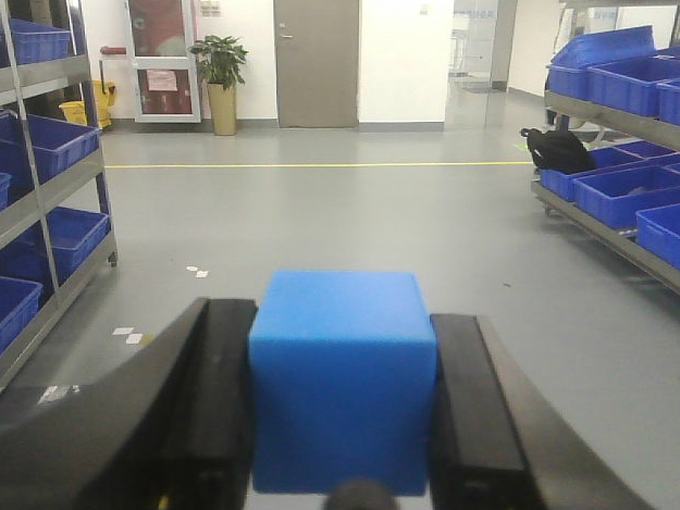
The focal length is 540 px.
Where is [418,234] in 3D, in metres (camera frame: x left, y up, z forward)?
(-0.418, 0.112, 2.874)

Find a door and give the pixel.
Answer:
(317, 58)

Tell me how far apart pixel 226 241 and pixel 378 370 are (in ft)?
8.990

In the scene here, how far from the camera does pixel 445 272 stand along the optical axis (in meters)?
2.455

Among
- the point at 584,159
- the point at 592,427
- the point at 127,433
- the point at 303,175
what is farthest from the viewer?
the point at 303,175

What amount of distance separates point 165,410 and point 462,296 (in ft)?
7.373

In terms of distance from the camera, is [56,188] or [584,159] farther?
[584,159]

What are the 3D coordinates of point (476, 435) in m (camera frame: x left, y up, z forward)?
(-0.020, -0.026, 0.081)

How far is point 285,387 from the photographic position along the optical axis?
9.7 cm

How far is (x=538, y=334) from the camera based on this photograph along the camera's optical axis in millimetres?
1998

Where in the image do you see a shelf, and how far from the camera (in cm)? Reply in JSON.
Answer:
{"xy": [93, 159], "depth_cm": 223.9}

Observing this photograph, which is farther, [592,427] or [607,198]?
[607,198]

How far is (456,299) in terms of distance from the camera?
223.0 cm

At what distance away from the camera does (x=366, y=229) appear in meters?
2.938

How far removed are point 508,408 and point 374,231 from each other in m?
2.844

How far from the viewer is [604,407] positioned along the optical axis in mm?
1645

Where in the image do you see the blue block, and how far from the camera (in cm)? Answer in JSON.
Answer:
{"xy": [344, 385], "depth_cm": 9.6}

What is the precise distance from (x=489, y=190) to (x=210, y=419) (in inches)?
143.93

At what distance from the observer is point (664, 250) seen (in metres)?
2.058

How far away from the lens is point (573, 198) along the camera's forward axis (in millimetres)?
2680
